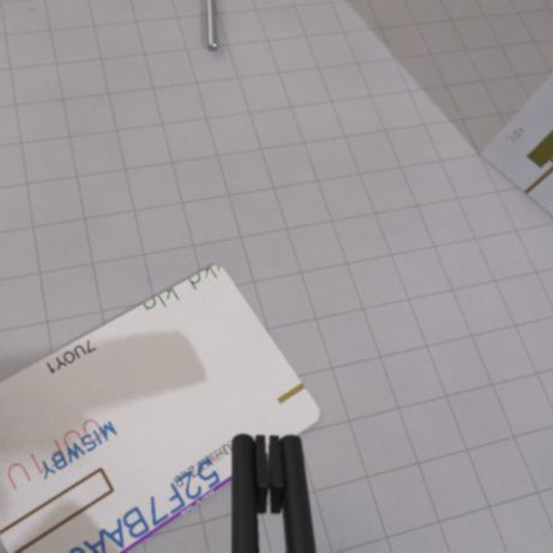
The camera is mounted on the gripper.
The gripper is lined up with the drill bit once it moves 1.6 cm left and 7.2 cm up.
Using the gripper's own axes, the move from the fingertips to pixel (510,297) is 8.0 cm right, 0.1 cm up and 6.1 cm forward.
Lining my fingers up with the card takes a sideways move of 3.5 cm left.
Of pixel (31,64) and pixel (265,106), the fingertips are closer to pixel (265,106).
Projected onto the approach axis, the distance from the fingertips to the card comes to 1.8 cm.
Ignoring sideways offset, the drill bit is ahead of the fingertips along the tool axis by 13.6 cm.
